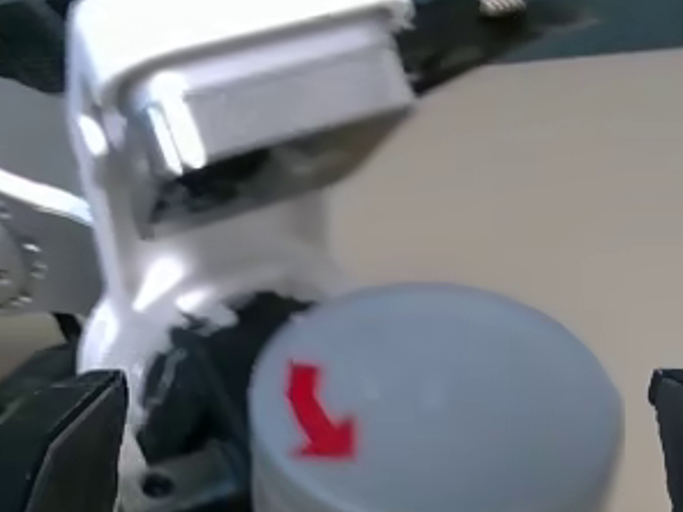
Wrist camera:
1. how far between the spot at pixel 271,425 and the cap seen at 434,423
0.9 in.
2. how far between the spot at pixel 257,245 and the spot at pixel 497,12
2.6 in.
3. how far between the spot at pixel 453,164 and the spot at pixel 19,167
16.1 in.
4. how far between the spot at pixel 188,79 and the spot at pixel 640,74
26.4 in.
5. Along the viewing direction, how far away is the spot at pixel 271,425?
4.7 in.
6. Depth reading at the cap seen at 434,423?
4.7 in.
